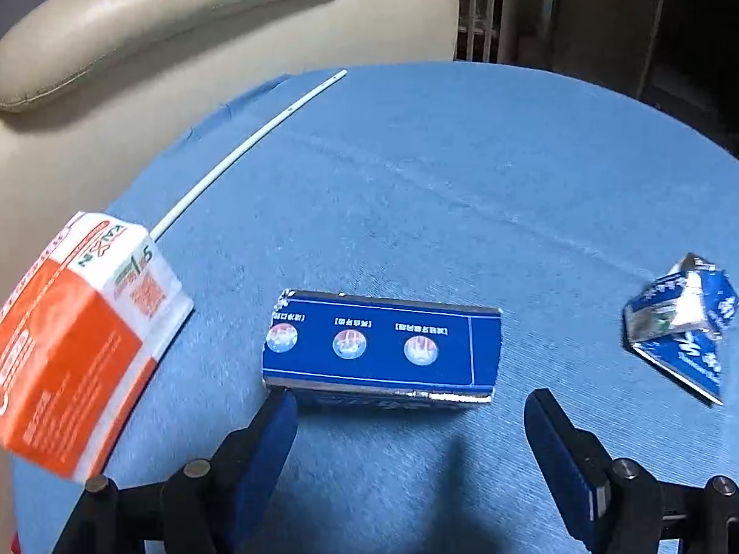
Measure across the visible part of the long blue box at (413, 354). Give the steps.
Physical size ≈ 8.2 cm
Edge pixels: (263, 343), (499, 361)
Size in the image = √((499 - 263)² + (361 - 343)²) = 237 px
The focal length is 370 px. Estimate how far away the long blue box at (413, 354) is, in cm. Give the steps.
Distance = focal length · physical size / size in the image = 370 · 8.2 / 237 = 12.8 cm
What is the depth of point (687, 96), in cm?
235.0
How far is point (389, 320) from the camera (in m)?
0.13
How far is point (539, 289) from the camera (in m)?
0.21
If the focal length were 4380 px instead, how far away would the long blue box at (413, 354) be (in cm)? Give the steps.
Distance = focal length · physical size / size in the image = 4380 · 8.2 / 237 = 151.5 cm
